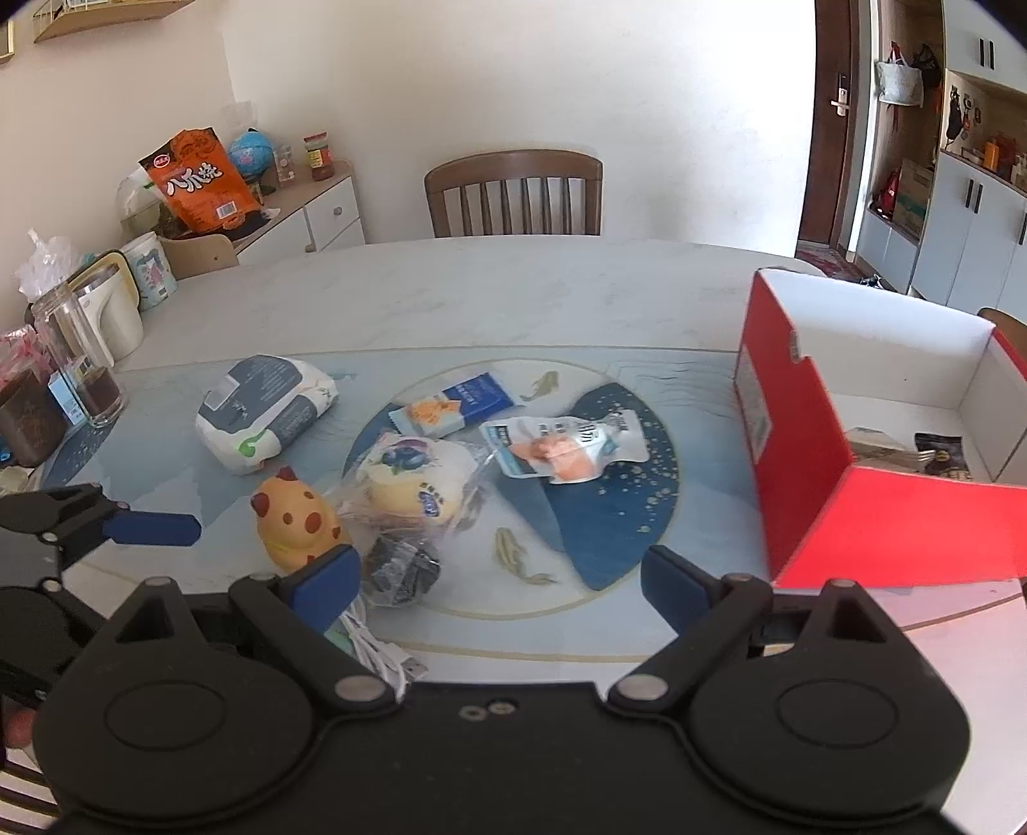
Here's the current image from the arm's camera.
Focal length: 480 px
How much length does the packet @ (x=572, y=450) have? I make the packet @ (x=572, y=450) about 4.1 inches.
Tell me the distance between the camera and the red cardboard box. It's 13.5 inches away.
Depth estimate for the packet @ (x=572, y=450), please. Somewhere near 12.8 inches.
